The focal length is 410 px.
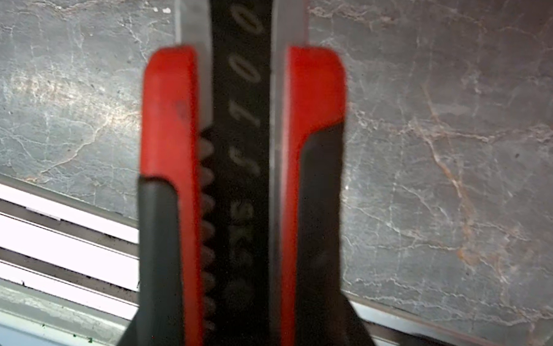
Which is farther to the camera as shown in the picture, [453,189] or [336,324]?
[453,189]

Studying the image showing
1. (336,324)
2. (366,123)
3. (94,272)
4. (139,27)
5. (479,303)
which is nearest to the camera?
(336,324)

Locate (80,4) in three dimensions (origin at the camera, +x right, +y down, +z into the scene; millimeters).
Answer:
(-105, -84, 202)

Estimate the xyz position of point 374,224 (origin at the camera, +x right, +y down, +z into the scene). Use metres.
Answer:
(0.056, 0.026, 0.260)

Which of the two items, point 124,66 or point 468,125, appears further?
point 468,125

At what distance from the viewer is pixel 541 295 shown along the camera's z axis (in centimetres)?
28.4

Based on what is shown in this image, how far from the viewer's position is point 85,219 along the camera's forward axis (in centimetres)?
24.9

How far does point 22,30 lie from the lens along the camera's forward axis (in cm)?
20.5

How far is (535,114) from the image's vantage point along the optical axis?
240 millimetres

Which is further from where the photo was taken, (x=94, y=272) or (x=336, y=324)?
(x=94, y=272)

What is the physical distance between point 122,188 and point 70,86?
0.205ft

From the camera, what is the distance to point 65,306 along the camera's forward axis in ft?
0.882

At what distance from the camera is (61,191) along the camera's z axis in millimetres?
242

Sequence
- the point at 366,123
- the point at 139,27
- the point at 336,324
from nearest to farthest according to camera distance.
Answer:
the point at 336,324
the point at 139,27
the point at 366,123

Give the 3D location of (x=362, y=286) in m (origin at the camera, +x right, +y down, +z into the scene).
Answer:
(0.050, 0.061, 0.276)

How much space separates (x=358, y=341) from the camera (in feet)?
0.237

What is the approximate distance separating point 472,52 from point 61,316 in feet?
0.934

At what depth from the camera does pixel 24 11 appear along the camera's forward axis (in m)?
0.201

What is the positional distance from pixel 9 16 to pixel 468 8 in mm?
245

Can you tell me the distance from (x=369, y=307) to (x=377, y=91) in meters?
0.130

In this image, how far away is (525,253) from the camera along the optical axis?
0.272m

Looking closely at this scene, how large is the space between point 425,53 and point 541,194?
105mm

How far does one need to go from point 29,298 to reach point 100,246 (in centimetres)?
5.7
